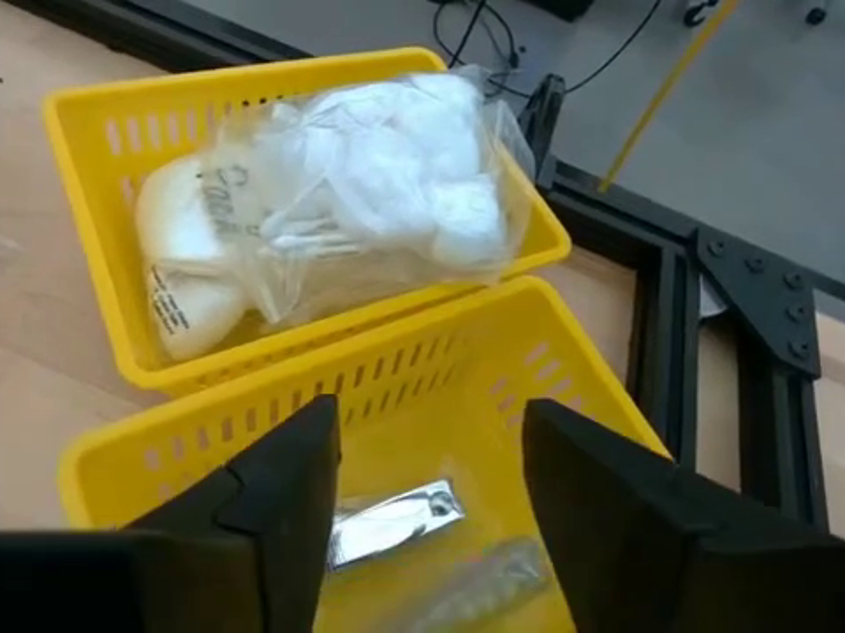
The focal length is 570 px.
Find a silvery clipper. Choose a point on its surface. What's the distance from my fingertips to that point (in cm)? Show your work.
Where the fingertips would meet: at (428, 416), depth ≈ 10.9 cm
Silvery clipper: at (396, 524), depth ≈ 18.1 cm
Ahead = object depth - fingertip depth = 18.1 - 10.9 = 7.2 cm
Right of the fingertips ≈ -0.3 cm
Down from the fingertips ≈ 4.7 cm
Distance = √(ahead² + right² + down²) = √(7.2² + (-0.3)² + 4.7²) = 8.6 cm
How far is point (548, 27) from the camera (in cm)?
197.0
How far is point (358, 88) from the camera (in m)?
0.188
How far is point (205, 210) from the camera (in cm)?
19.3
